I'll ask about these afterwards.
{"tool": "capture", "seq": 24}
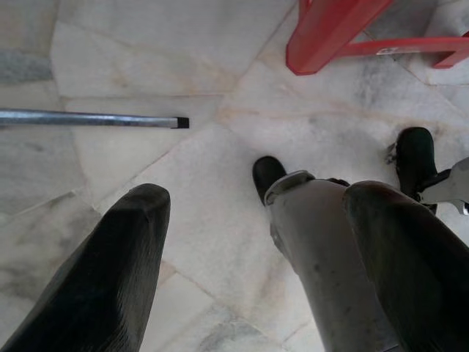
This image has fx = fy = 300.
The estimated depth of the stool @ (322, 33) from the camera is 0.436 metres.
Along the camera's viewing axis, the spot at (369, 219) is 0.085 metres out.
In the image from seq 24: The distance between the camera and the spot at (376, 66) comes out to 0.595 metres.
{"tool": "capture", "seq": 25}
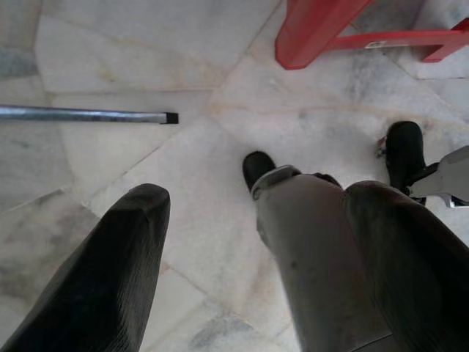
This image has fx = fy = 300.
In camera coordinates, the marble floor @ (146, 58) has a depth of 0.583 metres.
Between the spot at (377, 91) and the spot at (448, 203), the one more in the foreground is the spot at (448, 203).
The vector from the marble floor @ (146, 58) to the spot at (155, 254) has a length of 0.584 metres.
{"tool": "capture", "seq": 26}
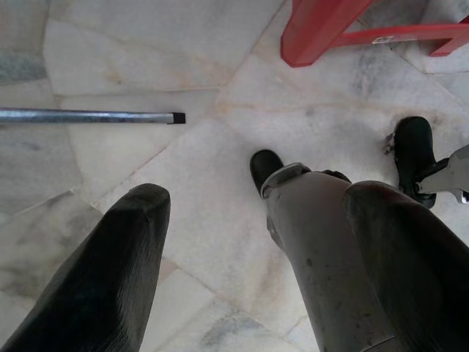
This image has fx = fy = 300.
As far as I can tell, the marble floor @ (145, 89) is 0.595 metres from the camera.
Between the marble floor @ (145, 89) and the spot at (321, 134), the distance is 0.370 metres.
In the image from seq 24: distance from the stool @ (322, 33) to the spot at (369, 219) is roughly 0.425 metres
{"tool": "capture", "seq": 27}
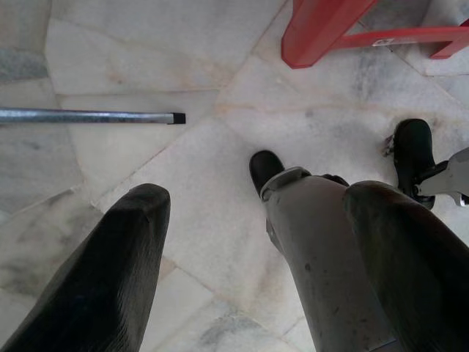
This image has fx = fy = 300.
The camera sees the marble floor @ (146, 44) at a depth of 0.586 metres.
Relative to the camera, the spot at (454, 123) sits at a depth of 0.604 metres.
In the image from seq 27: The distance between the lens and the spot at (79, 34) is 0.582 metres.
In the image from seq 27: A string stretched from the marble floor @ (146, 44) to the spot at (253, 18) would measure 0.221 metres.
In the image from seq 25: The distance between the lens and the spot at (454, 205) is 0.461 metres.
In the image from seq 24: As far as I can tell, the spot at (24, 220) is 0.630 metres from the camera.
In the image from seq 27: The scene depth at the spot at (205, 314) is 0.657 metres.
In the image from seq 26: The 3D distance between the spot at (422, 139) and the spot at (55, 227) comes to 0.788 metres.
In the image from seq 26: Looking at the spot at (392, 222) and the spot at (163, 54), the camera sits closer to the spot at (392, 222).
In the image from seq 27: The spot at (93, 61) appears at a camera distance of 0.589 metres.
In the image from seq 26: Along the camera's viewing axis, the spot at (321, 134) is 0.611 metres out.
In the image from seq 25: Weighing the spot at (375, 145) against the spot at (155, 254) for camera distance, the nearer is the spot at (155, 254).
